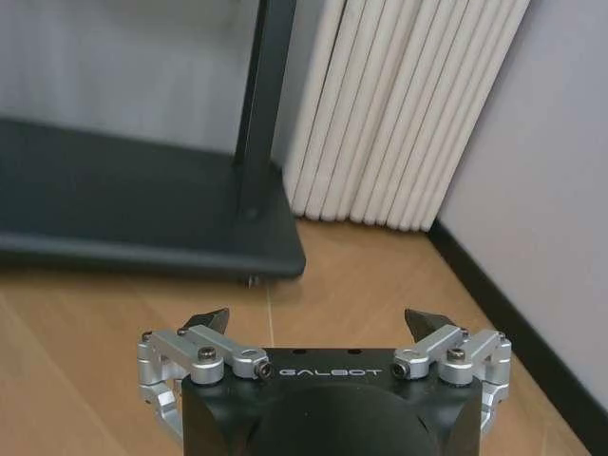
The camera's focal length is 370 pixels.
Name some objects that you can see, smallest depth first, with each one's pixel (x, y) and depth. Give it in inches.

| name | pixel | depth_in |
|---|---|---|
| black metal rack | [68, 197] | 22.2 |
| white radiator | [395, 91] | 28.6 |

